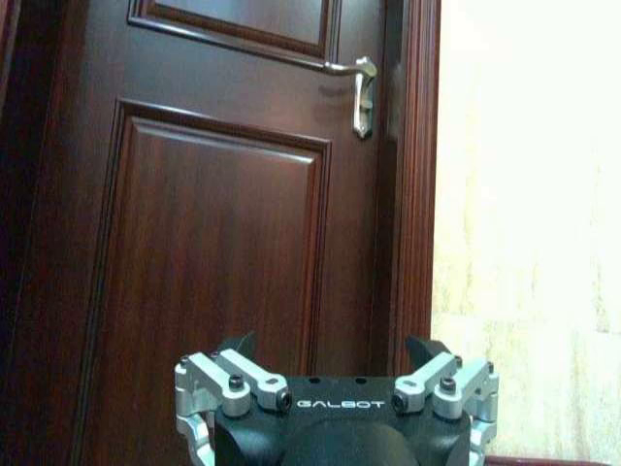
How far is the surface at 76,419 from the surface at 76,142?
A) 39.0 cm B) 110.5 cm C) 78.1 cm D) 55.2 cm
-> A
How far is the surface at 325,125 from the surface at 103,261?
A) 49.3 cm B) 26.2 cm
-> A
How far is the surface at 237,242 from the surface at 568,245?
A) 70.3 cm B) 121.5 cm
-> A
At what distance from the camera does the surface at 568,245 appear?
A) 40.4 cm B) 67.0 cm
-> B
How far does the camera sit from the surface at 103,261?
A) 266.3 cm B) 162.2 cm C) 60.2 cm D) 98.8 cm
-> C
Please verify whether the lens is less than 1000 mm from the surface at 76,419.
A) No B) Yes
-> B
